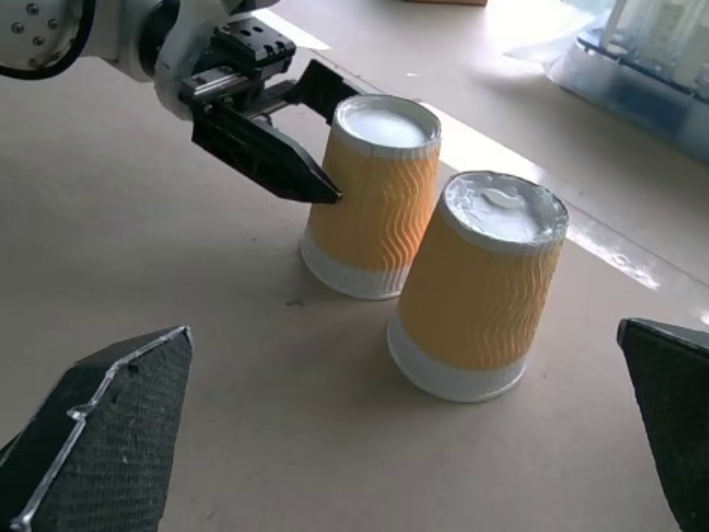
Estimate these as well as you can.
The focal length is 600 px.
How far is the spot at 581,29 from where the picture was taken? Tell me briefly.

Somewhere near 502 mm.

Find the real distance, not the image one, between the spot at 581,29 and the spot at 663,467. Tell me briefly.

The distance is about 494 mm.

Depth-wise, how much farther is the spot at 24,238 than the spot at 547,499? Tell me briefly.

75 mm farther.

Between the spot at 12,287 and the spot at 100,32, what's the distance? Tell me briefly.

Roughly 137 mm.

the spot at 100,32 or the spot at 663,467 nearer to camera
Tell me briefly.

The spot at 663,467 is the nearer one.

